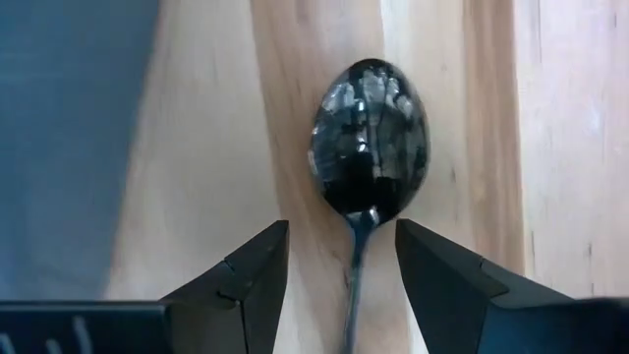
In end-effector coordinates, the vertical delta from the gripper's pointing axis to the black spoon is 1.1 inches up.
